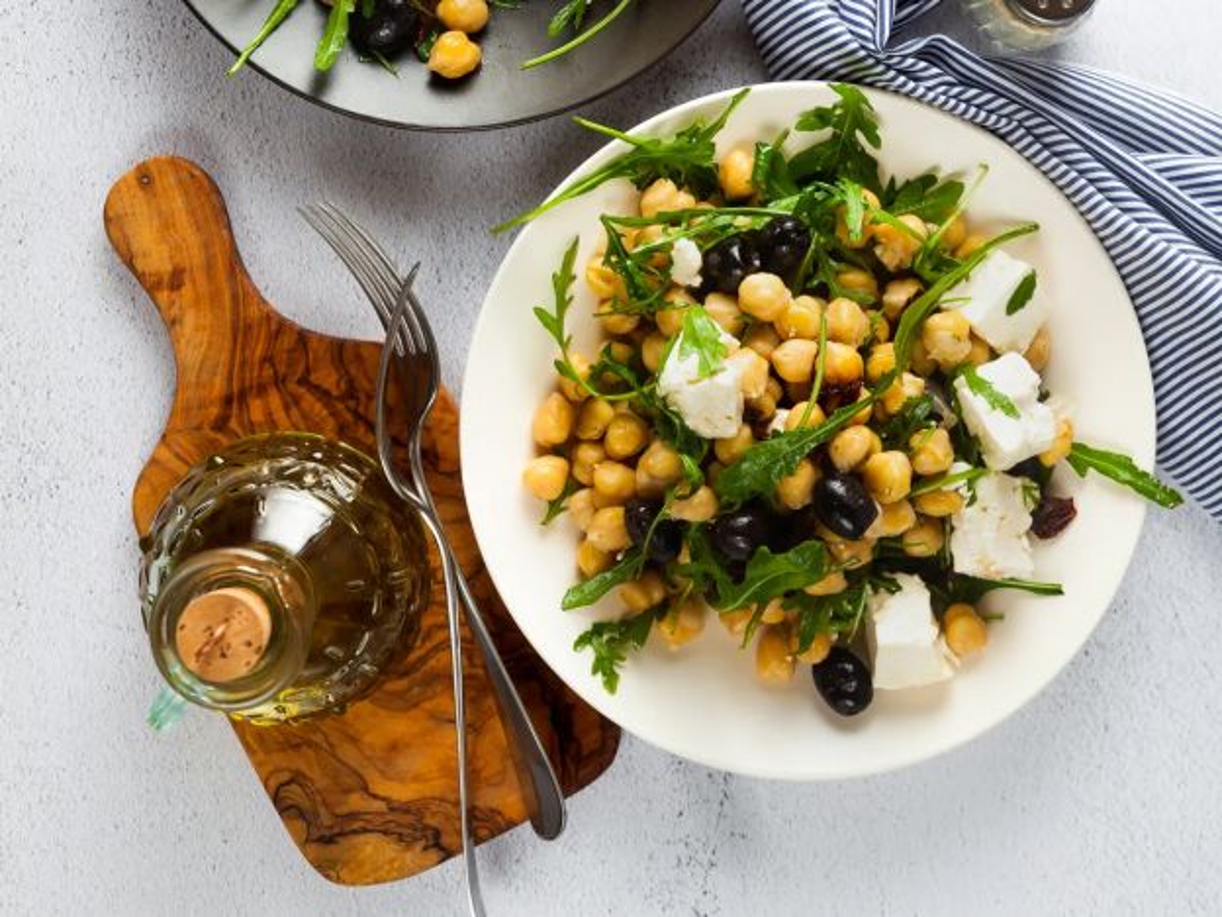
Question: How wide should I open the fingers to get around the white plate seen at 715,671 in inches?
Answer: 8.2 inches

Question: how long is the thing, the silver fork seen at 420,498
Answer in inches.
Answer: 7.9 inches

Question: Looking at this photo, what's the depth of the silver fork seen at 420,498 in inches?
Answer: 23.4 inches

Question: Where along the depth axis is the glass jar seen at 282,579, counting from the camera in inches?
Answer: 21.0 inches

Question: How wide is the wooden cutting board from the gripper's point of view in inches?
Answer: 4.6 inches

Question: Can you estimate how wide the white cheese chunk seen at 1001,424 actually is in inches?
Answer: 1.0 inches

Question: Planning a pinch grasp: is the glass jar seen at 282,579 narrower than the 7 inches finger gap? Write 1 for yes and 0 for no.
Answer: 1

